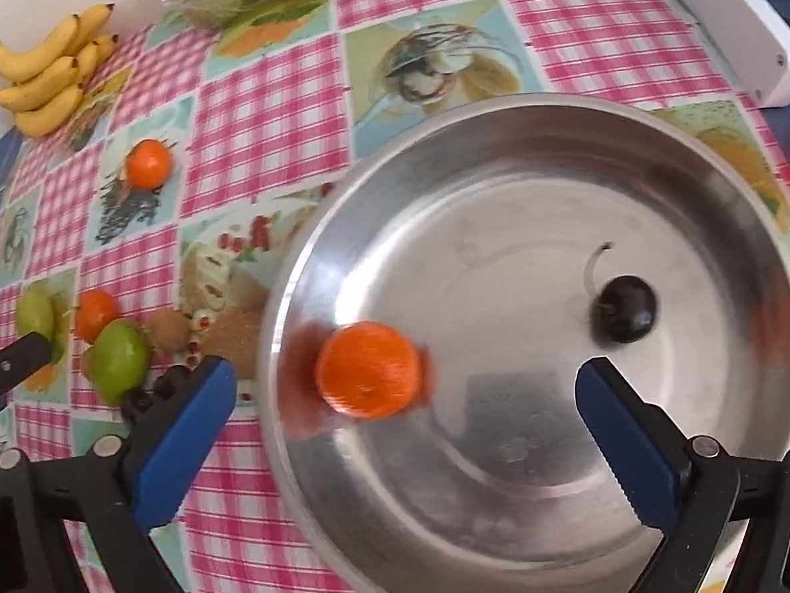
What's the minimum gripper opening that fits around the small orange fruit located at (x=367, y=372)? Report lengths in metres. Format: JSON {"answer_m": 0.041}
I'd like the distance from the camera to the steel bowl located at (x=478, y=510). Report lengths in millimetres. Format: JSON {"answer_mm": 142}
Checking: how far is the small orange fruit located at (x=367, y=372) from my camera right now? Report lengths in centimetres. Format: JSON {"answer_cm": 14.5}
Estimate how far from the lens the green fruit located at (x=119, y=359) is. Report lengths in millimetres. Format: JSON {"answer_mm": 179}
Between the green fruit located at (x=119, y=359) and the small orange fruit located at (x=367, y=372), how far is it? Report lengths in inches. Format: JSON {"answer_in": 5.8}
